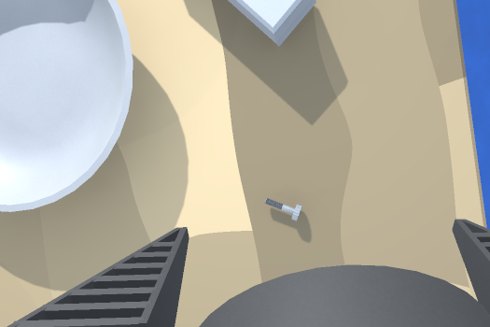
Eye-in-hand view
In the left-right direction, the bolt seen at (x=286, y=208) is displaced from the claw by 11 millimeters to the left.
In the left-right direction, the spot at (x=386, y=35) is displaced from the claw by 33 millimeters to the right.
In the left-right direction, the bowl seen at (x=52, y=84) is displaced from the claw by 118 millimeters to the left.
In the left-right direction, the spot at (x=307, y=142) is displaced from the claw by 1 millimeter to the left.
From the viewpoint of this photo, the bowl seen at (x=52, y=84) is 193 millimeters away.
